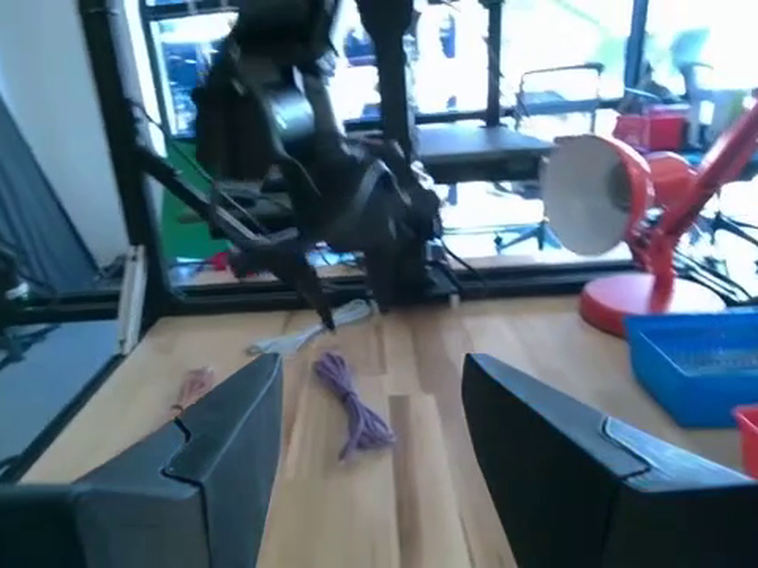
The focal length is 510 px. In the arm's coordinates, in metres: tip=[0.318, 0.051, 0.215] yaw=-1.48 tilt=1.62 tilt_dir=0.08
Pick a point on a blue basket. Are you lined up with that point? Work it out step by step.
Blue basket: at (755, 371)
Going straight down, the gripper lands: below the picture
Gap right in the picture: about 0.310 m
Gap up in the picture: about 0.263 m
Picture right, in the arm's axes = (cos(yaw), sin(yaw)) = (cos(-1.48), sin(-1.48)) = (0.091, -0.996)
Picture up, in the arm's axes = (-sin(yaw), cos(yaw)) = (0.996, 0.091)
Move = gap right * picture right + gap up * picture up = 0.310 * (0.091, -0.996) + 0.263 * (0.996, 0.091) = (0.290, -0.285) m
New position = tip + move = (0.318, 0.051) + (0.290, -0.285) = (0.608, -0.234) m
Length of the move = sqrt(0.290^2 + (-0.285)^2) = 0.407 m
Lined up (within 0.02 m)? 0.407 >= 0.02, so no
